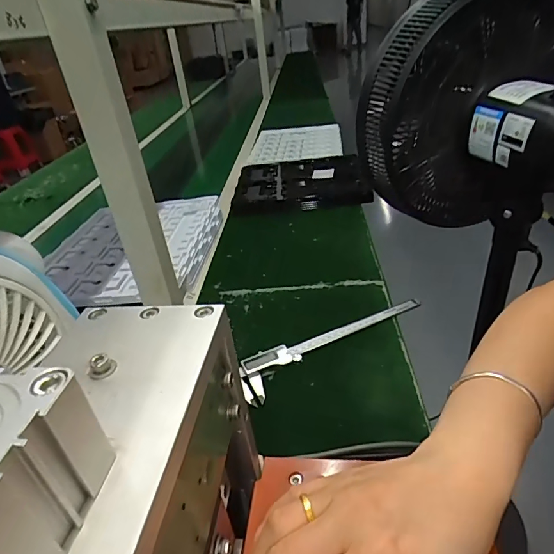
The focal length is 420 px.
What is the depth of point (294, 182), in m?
0.984
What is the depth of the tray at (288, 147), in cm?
133.8
